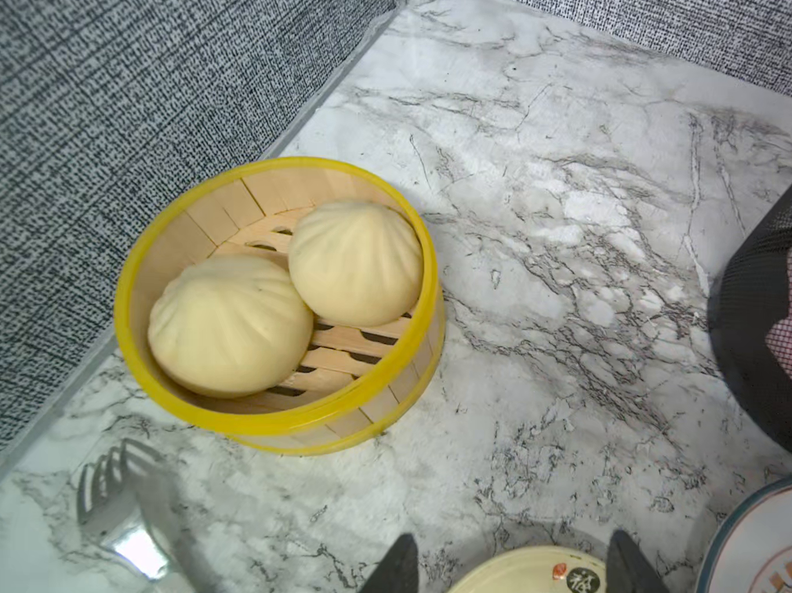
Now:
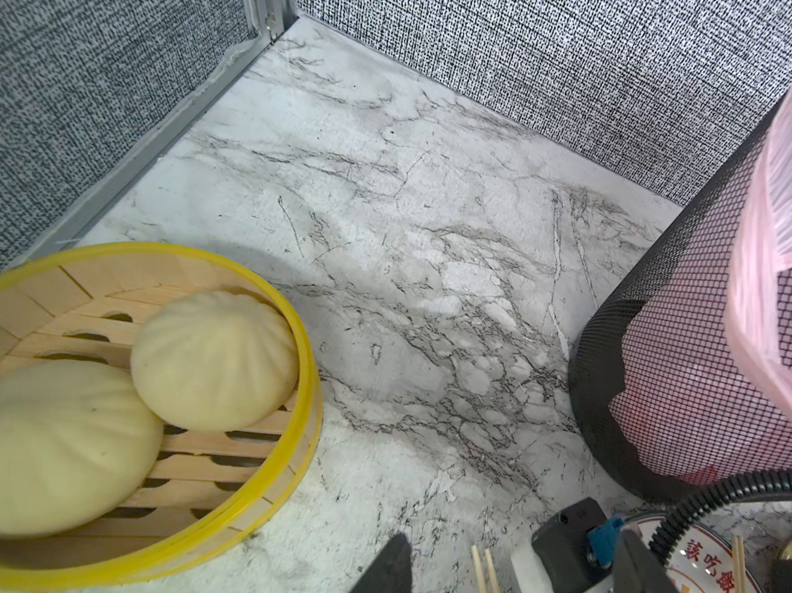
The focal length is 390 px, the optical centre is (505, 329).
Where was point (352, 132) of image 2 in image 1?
[476, 73]
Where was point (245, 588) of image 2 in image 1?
[375, 478]
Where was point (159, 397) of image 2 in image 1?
[307, 284]
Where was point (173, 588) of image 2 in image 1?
[319, 465]
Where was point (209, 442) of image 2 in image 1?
[348, 340]
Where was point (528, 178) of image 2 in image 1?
[661, 103]
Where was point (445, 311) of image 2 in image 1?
[566, 240]
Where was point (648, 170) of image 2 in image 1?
out of view
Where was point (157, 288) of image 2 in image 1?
[311, 205]
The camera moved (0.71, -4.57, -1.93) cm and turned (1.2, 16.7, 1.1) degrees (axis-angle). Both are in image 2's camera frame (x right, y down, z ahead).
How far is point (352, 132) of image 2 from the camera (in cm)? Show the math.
Match in image 1: (476, 73)
Lens distortion: small, but non-square pixels can throw off triangulation
Depth by eye ~ 37.9 cm
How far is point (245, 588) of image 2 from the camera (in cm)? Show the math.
Match in image 1: (375, 478)
Lens distortion: small, but non-square pixels can throw off triangulation
Depth by eye ~ 21.5 cm
